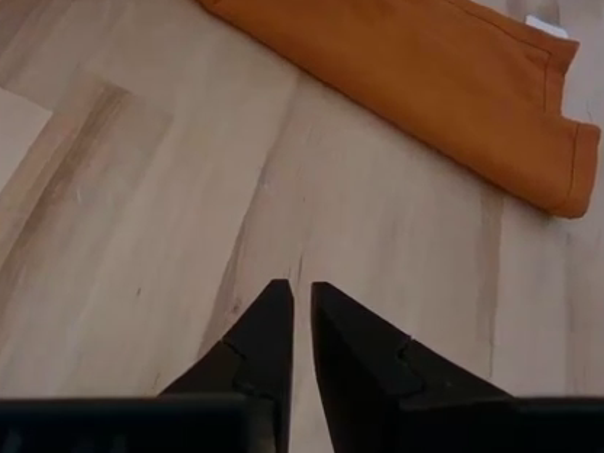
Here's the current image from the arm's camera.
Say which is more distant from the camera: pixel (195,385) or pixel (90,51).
Pixel (90,51), it's more distant.

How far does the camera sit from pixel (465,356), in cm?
I'd say 23.4 centimeters.

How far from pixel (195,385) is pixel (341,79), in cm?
Just about 22.2 centimeters.

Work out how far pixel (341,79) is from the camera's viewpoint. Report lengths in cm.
25.5 centimeters.

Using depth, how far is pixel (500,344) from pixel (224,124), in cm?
approx 17.6 centimeters

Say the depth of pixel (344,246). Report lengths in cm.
I'd estimate 22.8 centimeters.

